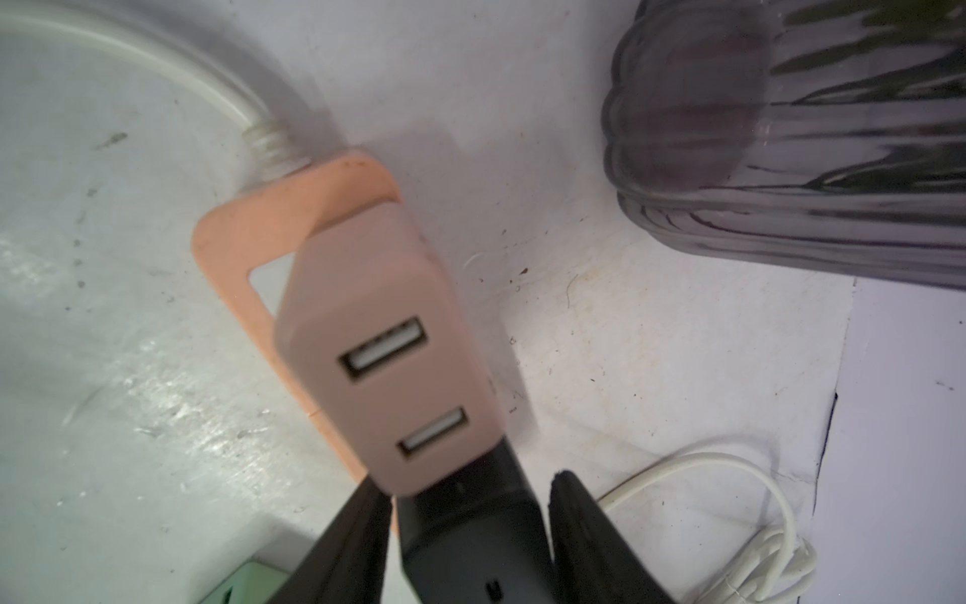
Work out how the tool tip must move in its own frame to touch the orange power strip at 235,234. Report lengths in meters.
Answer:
It needs 0.052 metres to the left, 0.066 metres up and 0.010 metres forward.
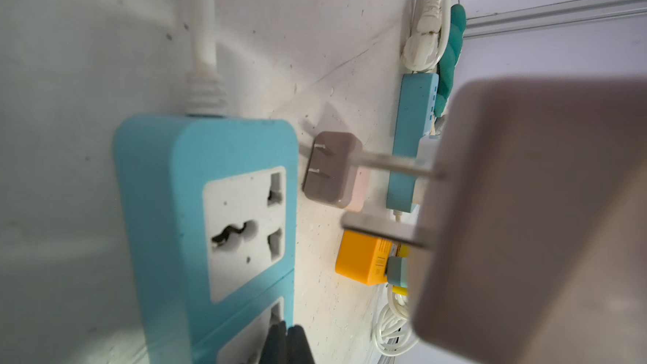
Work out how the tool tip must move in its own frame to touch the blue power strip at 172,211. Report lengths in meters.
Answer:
It needs 0.027 metres to the left, 0.060 metres up and 0.012 metres back.
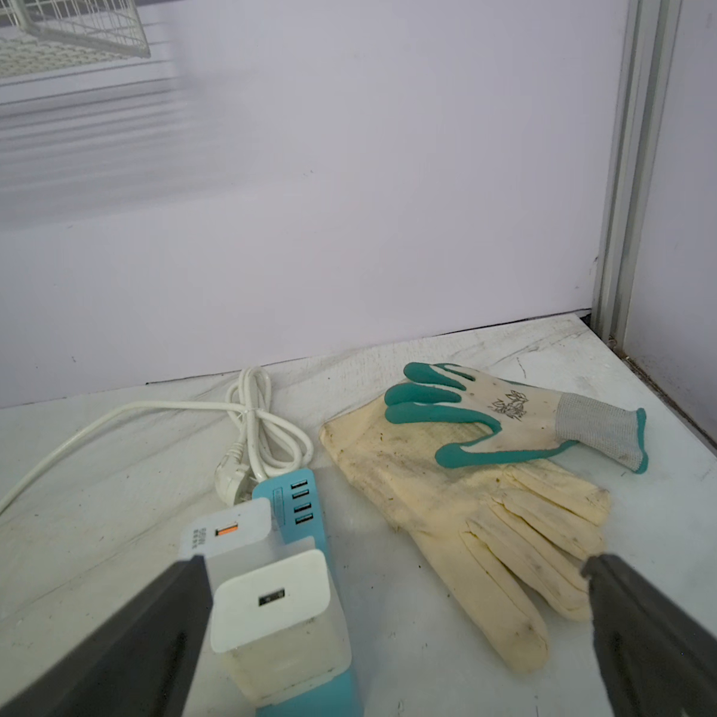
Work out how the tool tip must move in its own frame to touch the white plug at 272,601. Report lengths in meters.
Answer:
It needs 0.056 metres to the left, 0.091 metres down and 0.055 metres forward.
